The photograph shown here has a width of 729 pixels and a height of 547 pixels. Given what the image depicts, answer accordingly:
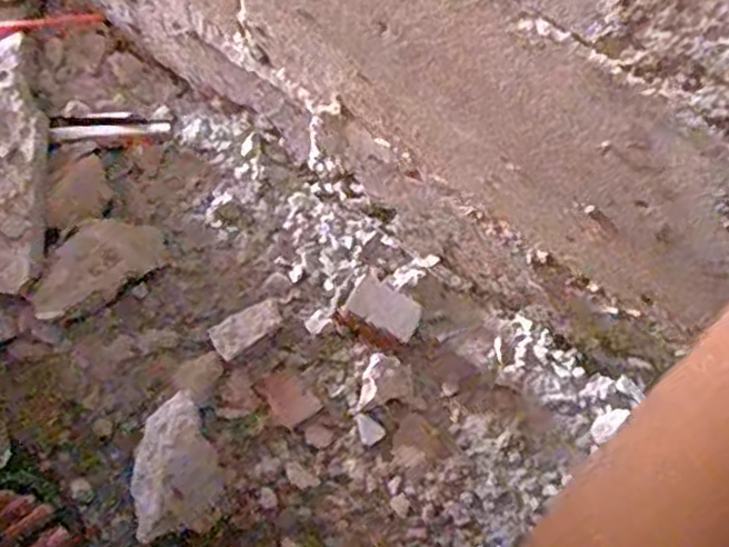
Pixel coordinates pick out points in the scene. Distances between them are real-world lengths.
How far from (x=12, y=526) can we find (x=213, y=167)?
1.195 ft

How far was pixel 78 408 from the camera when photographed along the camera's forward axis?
26.12 inches

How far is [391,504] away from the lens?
2.156 ft

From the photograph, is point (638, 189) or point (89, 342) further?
point (89, 342)

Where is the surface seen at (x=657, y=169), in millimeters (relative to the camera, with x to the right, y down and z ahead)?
(159, -57, 422)

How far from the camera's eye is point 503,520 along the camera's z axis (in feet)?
2.108

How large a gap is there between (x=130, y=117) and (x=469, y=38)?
420mm

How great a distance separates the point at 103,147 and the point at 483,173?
1.251 feet

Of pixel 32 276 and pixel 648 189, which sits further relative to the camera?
pixel 32 276

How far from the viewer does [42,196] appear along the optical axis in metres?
0.658

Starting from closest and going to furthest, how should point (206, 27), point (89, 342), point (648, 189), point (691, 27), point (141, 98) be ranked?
point (691, 27)
point (648, 189)
point (206, 27)
point (89, 342)
point (141, 98)

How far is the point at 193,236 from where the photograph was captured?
0.723 m

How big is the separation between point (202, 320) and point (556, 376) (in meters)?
0.327

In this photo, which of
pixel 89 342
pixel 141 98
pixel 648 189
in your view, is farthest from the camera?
pixel 141 98

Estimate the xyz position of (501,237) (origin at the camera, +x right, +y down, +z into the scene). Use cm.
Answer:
(10.5, -2.8, 58.8)

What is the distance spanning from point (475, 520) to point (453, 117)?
0.343m

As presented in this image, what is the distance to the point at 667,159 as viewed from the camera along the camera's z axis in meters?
0.411

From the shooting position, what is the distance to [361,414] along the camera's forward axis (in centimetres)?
68.3

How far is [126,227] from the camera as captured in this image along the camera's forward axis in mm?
696

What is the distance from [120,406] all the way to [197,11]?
1.131 feet

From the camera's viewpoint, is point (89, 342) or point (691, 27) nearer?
point (691, 27)

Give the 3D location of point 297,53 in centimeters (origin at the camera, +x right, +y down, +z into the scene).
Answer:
(-5.0, -16.3, 56.2)

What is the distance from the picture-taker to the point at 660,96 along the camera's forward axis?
0.382 m
